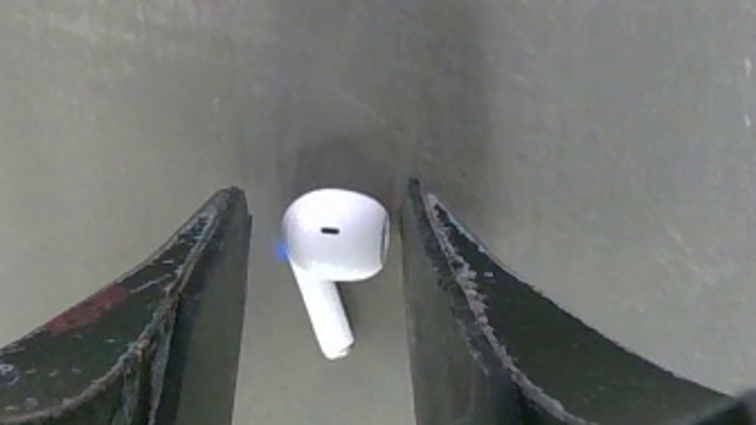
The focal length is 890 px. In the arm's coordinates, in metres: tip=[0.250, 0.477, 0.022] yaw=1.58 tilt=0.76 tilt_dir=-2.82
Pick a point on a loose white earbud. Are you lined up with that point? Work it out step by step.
Loose white earbud: at (331, 259)
Going straight down, the gripper lands at: (326, 209)
Offset right in the image ≈ 0.001 m
Offset up in the image ≈ -0.008 m
Image right, in the arm's axes = (cos(yaw), sin(yaw)) = (cos(1.58), sin(1.58)) = (-0.009, 1.000)
Image up, in the arm's axes = (-sin(yaw), cos(yaw)) = (-1.000, -0.009)
Move = offset right · image right + offset up · image up = 0.001 · (-0.009, 1.000) + (-0.008) · (-1.000, -0.009) = (0.008, 0.001) m
Goal = tip + move = (0.250, 0.477) + (0.008, 0.001) = (0.258, 0.478) m
Distance to move = √(0.008² + 0.001²) = 0.008 m
Lined up (within 0.02 m)? 0.008 < 0.02, so yes
